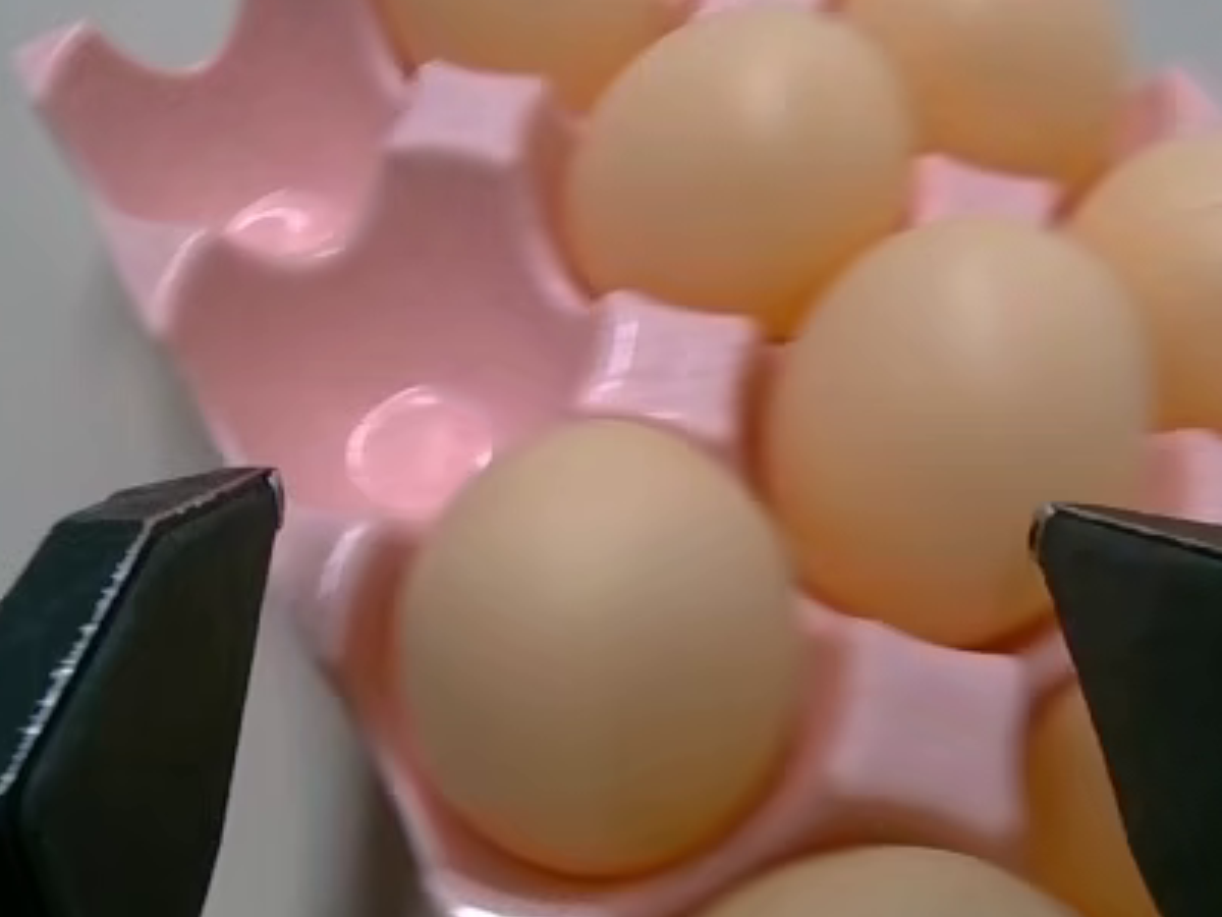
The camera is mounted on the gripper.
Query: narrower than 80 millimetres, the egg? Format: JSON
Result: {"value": true}
